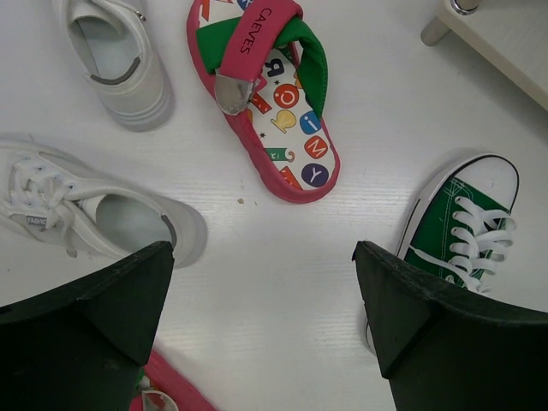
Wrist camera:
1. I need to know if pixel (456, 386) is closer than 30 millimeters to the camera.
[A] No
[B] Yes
A
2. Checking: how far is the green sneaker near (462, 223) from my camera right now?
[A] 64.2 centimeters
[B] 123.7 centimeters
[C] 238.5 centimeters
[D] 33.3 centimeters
D
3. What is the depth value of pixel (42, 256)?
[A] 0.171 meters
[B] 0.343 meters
B
